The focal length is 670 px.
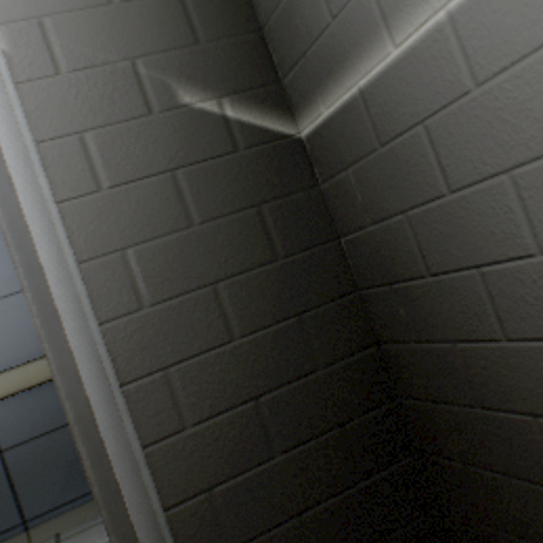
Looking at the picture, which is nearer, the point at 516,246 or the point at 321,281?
the point at 516,246

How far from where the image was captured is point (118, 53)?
1850 millimetres

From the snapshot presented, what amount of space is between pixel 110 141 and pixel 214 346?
63cm

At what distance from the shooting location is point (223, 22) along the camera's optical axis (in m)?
1.95

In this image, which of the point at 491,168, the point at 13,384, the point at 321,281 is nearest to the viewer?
the point at 491,168

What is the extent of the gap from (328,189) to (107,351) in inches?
29.8

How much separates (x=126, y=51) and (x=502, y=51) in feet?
3.64

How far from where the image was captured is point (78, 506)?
15.6 feet

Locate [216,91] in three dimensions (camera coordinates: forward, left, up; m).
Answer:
(1.92, 0.16, 0.53)

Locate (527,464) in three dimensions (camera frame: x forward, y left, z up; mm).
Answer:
(1506, -573, -425)

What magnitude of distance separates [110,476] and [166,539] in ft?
1.53

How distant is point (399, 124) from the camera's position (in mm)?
1499

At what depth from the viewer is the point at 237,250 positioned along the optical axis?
6.21 feet

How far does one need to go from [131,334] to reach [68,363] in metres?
0.43

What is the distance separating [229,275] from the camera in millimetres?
1879

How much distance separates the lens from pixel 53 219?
1.73 meters

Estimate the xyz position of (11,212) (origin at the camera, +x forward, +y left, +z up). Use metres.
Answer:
(1.35, 0.52, 0.12)

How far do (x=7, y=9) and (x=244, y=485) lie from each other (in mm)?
1414

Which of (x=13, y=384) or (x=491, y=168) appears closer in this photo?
(x=491, y=168)

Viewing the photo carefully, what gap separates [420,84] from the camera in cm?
138

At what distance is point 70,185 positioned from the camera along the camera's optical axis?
178 cm

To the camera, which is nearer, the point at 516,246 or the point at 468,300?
the point at 516,246

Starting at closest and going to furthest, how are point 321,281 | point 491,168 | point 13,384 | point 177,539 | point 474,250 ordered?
point 491,168 → point 474,250 → point 177,539 → point 321,281 → point 13,384
